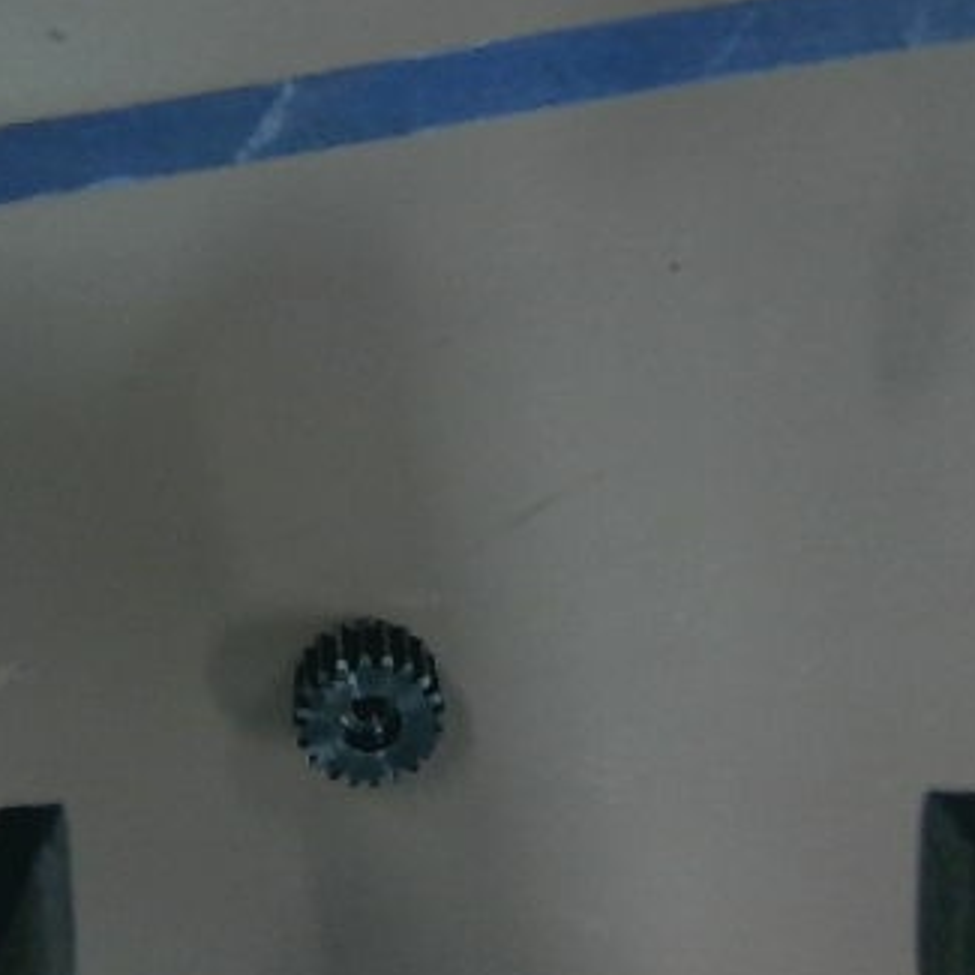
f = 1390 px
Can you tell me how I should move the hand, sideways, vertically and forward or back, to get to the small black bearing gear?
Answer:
1.4 cm left, 0.5 cm up and 3.5 cm forward, gripper frame.
